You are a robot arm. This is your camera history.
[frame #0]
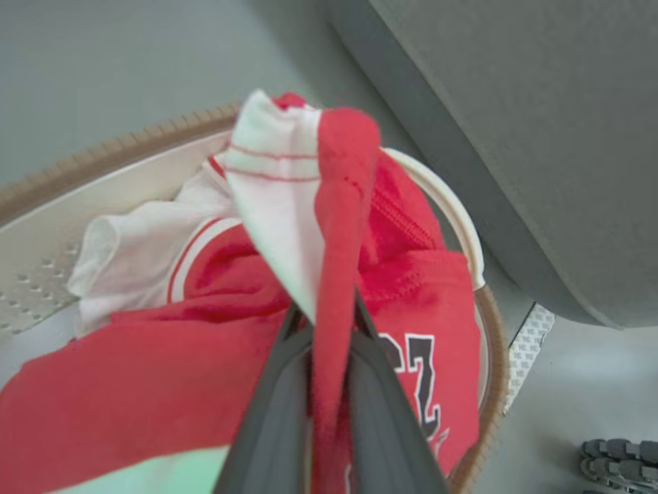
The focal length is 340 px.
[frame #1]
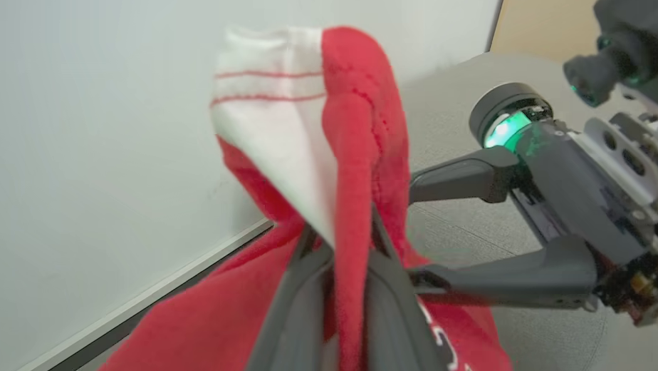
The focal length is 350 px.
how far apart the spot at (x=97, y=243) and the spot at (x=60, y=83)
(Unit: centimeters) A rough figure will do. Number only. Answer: 25
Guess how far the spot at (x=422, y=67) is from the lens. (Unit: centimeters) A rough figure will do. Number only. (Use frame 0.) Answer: 33
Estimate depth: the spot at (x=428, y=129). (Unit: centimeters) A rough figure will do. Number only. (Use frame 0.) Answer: 36
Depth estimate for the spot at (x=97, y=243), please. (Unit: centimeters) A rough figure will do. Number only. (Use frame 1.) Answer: 55
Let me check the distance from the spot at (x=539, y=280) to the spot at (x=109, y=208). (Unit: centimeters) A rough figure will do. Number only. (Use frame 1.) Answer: 59
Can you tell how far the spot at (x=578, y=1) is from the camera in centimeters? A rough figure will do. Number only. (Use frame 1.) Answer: 138
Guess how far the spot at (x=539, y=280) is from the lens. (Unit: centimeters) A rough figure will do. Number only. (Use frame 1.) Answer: 13
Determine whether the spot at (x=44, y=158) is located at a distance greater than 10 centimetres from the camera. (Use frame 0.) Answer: yep
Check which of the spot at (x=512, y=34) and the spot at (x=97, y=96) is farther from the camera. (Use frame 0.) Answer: spot at (x=97, y=96)
